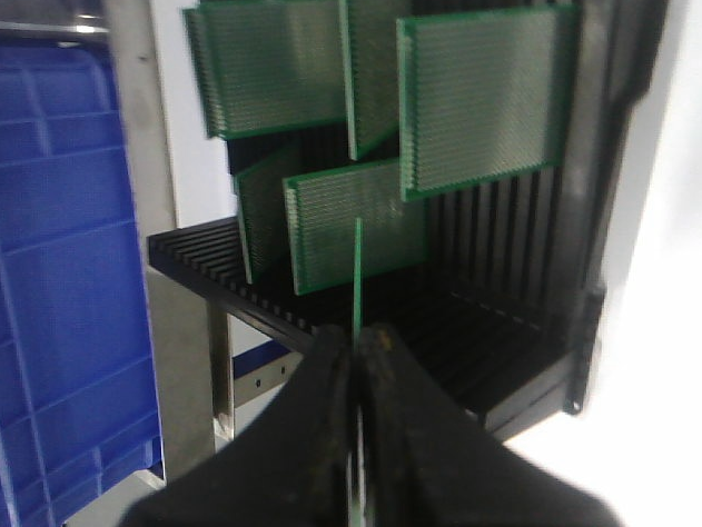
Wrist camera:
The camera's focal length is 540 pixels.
<question>i need the depth for point (235, 132)
Give it in inches.</question>
<answer>10.4</answer>
<question>nearer the camera? point (22, 220) or point (243, 66)</question>
<answer>point (243, 66)</answer>
<question>Find how much deeper point (316, 218) is than point (463, 125) in this image. Give it in inches.</question>
<answer>2.3</answer>
<question>What's the camera depth reading for point (100, 110) (inches)?</question>
<answer>17.3</answer>
<question>Between point (235, 132) and point (100, 110), how far is it (inches)?</question>
<answer>9.3</answer>
<question>What's the distance from my viewpoint to point (589, 467) (inches)?</question>
<answer>11.4</answer>
<question>Compute the norm of the vector from point (463, 125) to point (22, 220). Give it in inches.</question>
<answer>13.9</answer>
